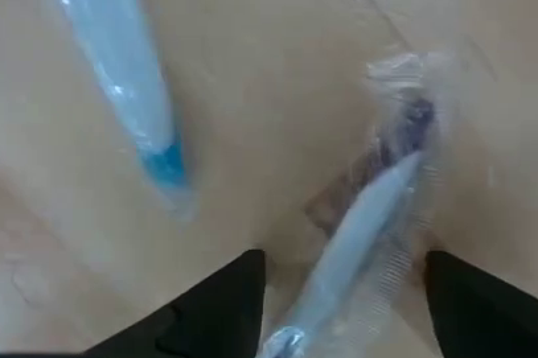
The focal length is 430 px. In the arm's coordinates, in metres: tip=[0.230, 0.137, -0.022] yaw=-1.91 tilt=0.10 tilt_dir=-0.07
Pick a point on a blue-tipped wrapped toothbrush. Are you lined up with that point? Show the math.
Blue-tipped wrapped toothbrush: pixel (120, 68)
Spot straight below the gripper: (347, 266)
Offset right in the image ≈ -0.050 m
Offset up in the image ≈ 0.048 m
Image right, in the arm's axes = (cos(yaw), sin(yaw)) = (cos(-1.91), sin(-1.91)) = (-0.333, -0.943)
Image up, in the arm's axes = (-sin(yaw), cos(yaw)) = (0.943, -0.333)
Move = offset right · image right + offset up · image up = -0.050 · (-0.333, -0.943) + 0.048 · (0.943, -0.333) = (0.062, 0.031) m
Target = tip + move = (0.230, 0.137) + (0.062, 0.031) = (0.292, 0.168) m
Length of the move = √(0.062² + 0.031²) = 0.069 m
Lined up (within 0.02 m)? 0.069 ≥ 0.02, so no
